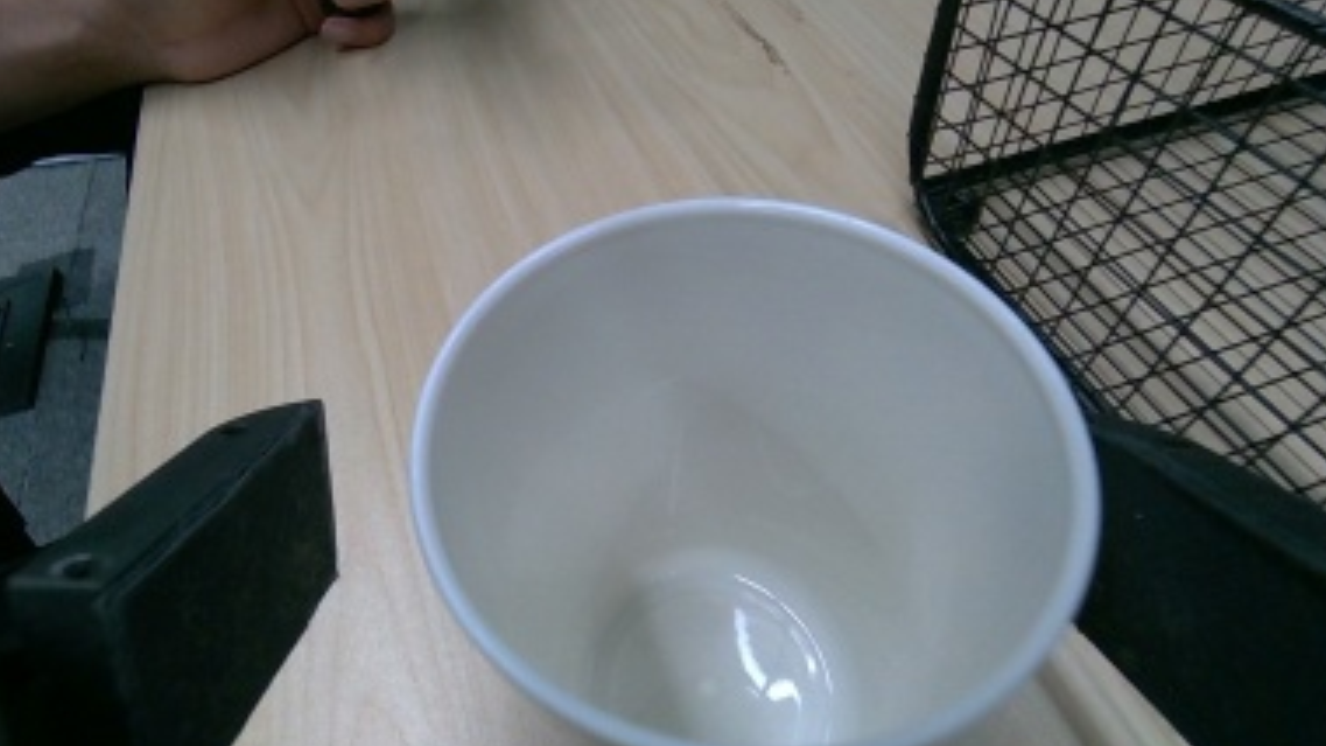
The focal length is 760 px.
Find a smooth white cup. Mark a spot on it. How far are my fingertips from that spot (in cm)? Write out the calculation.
Where the fingertips would meet: at (668, 418), depth ~ 11.2 cm
Smooth white cup: at (753, 481), depth ~ 14.2 cm
Ahead = object depth - fingertip depth = 14.2 - 11.2 = 3.0 cm
Right of the fingertips ~ 1.8 cm
Down from the fingertips ~ 1.3 cm
Distance = sqrt(ahead**2 + right**2 + down**2) = sqrt(3.0**2 + 1.8**2 + 1.3**2) = 3.7 cm
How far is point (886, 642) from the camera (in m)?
0.13
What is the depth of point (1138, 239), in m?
0.24
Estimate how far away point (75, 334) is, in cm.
119.3
